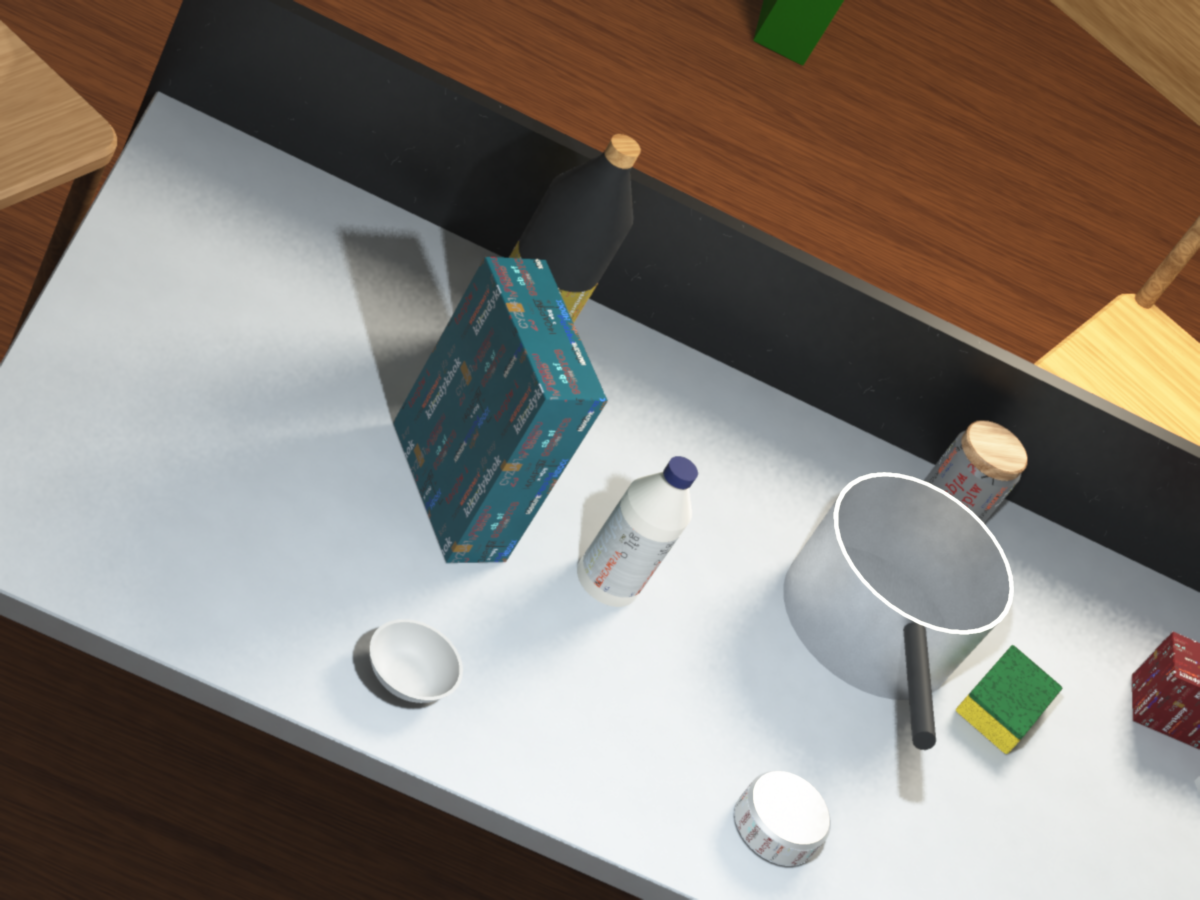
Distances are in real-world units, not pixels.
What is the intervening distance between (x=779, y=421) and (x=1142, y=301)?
1061 mm

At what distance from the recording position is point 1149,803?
2564mm

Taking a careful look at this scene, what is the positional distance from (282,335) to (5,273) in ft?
3.272

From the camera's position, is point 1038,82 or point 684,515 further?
point 1038,82

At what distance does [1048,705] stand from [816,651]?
0.251 meters

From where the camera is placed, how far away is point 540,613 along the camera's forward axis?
237.7 centimetres

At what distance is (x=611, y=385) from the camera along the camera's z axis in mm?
2639

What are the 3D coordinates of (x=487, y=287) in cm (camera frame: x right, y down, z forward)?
(-10.2, -14.8, 230.5)

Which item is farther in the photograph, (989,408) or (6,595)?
(989,408)

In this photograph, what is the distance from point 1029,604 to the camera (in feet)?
8.833

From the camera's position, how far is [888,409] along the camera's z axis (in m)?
2.743

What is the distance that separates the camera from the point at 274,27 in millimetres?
2565

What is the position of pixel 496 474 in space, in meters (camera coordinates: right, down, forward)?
(-0.094, 0.022, 2.288)

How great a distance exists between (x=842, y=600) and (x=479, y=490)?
38.5cm

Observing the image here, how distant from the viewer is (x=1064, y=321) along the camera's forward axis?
4339 mm

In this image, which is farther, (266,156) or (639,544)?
(266,156)

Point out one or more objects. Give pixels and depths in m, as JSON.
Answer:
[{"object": "can", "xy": [782, 818], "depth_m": 2.286}, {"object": "bottle", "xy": [638, 534], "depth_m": 2.356}]

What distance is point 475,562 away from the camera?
2383 millimetres
